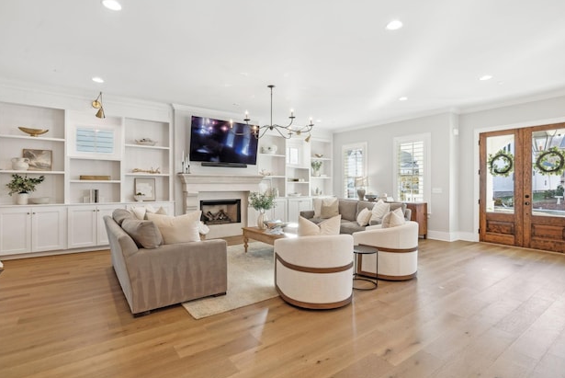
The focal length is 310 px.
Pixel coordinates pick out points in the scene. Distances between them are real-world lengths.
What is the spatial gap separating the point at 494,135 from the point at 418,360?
218 inches

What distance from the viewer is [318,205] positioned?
6681 millimetres

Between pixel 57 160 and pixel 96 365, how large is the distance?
181 inches

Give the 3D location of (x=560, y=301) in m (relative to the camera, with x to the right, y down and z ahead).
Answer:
(2.88, 1.16, 3.18)

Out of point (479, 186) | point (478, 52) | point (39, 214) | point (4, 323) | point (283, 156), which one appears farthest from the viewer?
point (283, 156)

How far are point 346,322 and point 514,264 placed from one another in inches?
136

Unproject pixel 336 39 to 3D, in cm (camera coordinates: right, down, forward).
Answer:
(59, -164, 336)

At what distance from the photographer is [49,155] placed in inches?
211

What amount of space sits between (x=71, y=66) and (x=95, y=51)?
0.77 m

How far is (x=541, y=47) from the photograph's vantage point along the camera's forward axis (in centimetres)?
354

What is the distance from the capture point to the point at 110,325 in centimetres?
266

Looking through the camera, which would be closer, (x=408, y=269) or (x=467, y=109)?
(x=408, y=269)

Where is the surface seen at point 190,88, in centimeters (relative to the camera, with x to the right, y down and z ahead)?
(-153, -167, 514)

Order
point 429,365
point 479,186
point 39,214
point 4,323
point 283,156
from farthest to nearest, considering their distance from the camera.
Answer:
point 283,156, point 479,186, point 39,214, point 4,323, point 429,365

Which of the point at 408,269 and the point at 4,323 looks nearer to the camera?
the point at 4,323

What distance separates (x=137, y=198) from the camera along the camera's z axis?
233 inches

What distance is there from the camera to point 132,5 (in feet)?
9.01

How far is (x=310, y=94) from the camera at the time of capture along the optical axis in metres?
5.40

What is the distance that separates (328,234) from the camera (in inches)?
122

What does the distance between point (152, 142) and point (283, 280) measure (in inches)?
169

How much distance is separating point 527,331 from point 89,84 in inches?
248

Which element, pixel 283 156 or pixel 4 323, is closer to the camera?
pixel 4 323

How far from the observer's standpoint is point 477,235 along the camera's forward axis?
20.6 ft
